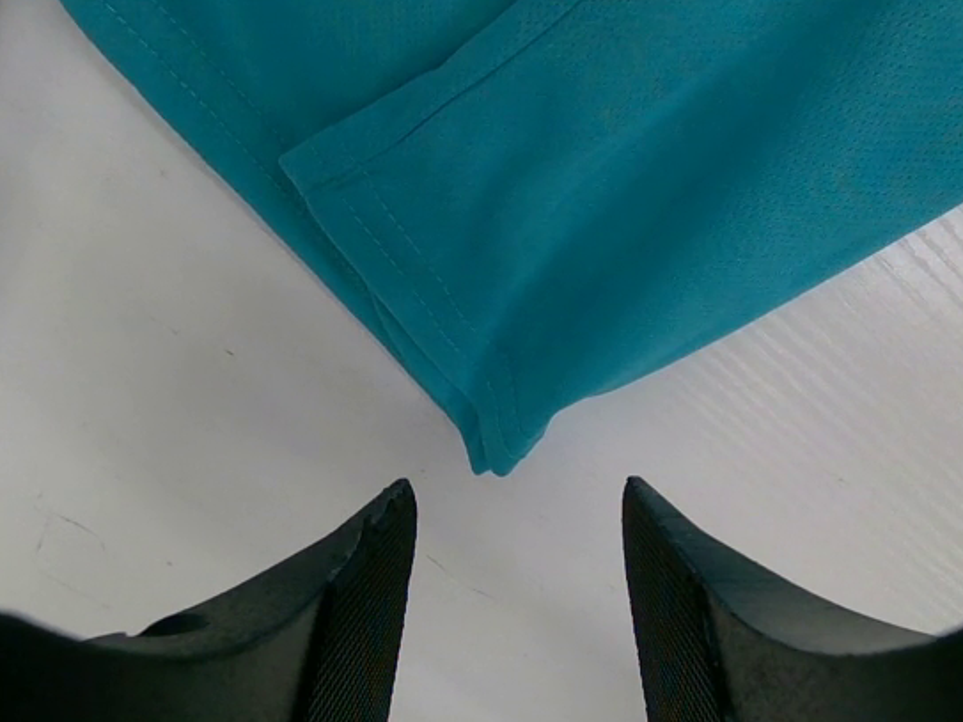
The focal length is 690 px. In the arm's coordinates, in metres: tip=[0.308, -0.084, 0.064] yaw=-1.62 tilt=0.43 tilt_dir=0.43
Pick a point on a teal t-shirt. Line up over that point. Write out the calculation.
Teal t-shirt: at (555, 180)
Going straight down, the gripper lands at: (548, 395)
Offset right in the picture ≈ 0.000 m
Offset up in the picture ≈ 0.055 m
Picture right, in the arm's axes = (cos(yaw), sin(yaw)) = (cos(-1.62), sin(-1.62)) = (-0.049, -0.999)
Picture up, in the arm's axes = (-sin(yaw), cos(yaw)) = (0.999, -0.049)
Move = offset right * picture right + offset up * picture up = 0.000 * (-0.049, -0.999) + 0.055 * (0.999, -0.049) = (0.055, -0.003) m
New position = tip + move = (0.308, -0.084) + (0.055, -0.003) = (0.363, -0.087) m
Distance to move = sqrt(0.055^2 + (-0.003)^2) = 0.055 m
Lined up already (within 0.02 m)? 0.055 >= 0.02, so no
